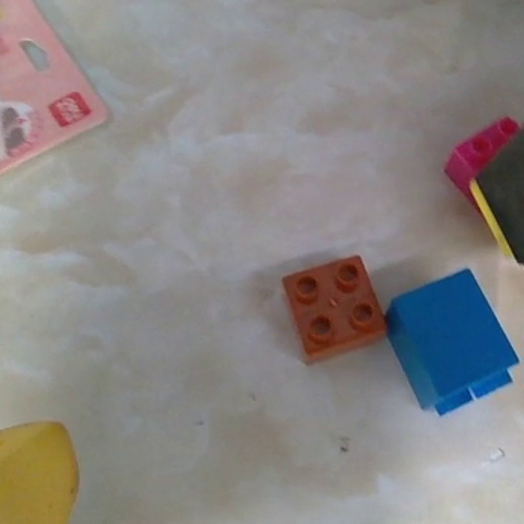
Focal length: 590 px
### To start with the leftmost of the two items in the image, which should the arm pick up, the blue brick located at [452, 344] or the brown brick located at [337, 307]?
the brown brick

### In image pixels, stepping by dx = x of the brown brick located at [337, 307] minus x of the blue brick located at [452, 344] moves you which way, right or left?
left

